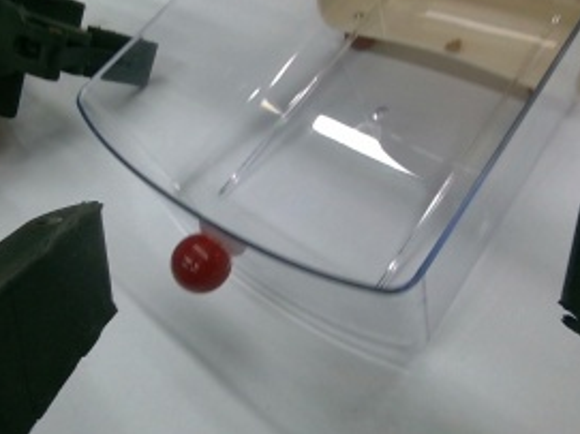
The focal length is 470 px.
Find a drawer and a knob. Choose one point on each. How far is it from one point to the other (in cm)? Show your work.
Drawer: pixel (345, 178), depth ≈ 18.8 cm
Knob: pixel (200, 261), depth ≈ 12.9 cm
Difference across the image ≈ 5.3 cm
Depth difference = 18.8 − 12.9 = 5.9 cm
Straight-line distance = √(difference across the image² + depth difference²) = √(5.3² + 5.9²) = 7.9 cm
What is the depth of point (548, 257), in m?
0.15
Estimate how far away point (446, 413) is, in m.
0.13
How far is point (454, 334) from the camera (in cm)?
14.2
